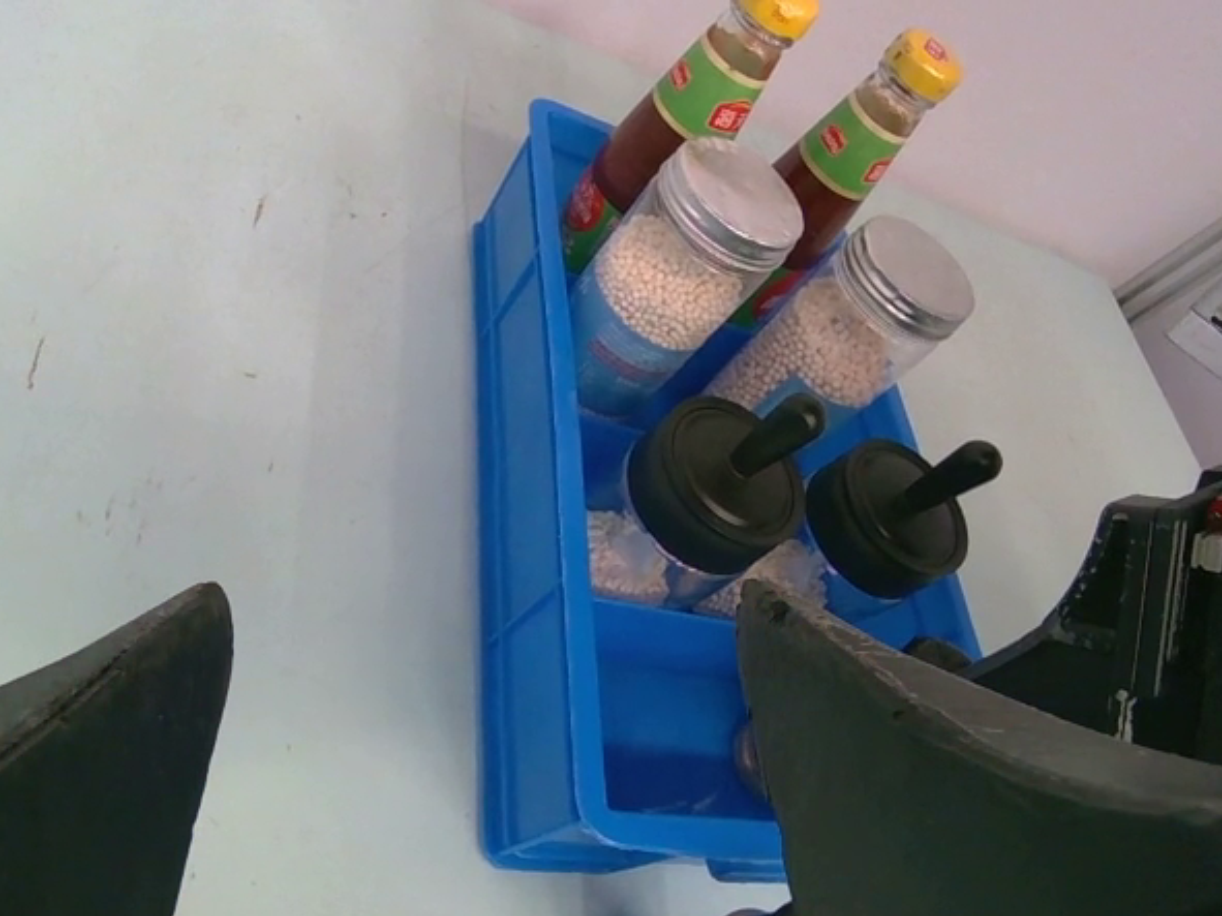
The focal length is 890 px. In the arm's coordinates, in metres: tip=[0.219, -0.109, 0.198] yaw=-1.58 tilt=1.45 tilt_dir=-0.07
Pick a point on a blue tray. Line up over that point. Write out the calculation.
Blue tray: at (582, 797)
Where the gripper would land: (247, 831)
Error right in the picture ~ 0.081 m
Error up in the picture ~ 0.001 m
Picture right, in the arm's axes = (cos(yaw), sin(yaw)) = (cos(-1.58), sin(-1.58)) = (-0.009, -1.000)
Picture up, in the arm's axes = (-sin(yaw), cos(yaw)) = (1.000, -0.009)
Move = error right * picture right + error up * picture up = 0.081 * (-0.009, -1.000) + 0.001 * (1.000, -0.009) = (0.000, -0.081) m
Target = tip + move = (0.219, -0.109) + (0.000, -0.081) = (0.219, -0.190) m
Length of the move = sqrt(0.000**2 + (-0.081)**2) = 0.081 m
Lined up before moving (within 0.02 m)? 0.081 >= 0.02, so no
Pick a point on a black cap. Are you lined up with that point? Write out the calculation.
Black cap: at (879, 501)
Where the gripper would land: (247, 831)
Error right in the picture ~ 0.202 m
Error up in the picture ~ 0.116 m
Picture right, in the arm's axes = (cos(yaw), sin(yaw)) = (cos(-1.58), sin(-1.58)) = (-0.009, -1.000)
Picture up, in the arm's axes = (-sin(yaw), cos(yaw)) = (1.000, -0.009)
Move = error right * picture right + error up * picture up = 0.202 * (-0.009, -1.000) + 0.116 * (1.000, -0.009) = (0.114, -0.203) m
Target = tip + move = (0.219, -0.109) + (0.114, -0.203) = (0.333, -0.312) m
Length of the move = sqrt(0.114**2 + (-0.203)**2) = 0.233 m
Lined up (within 0.02 m)? 0.233 >= 0.02, so no
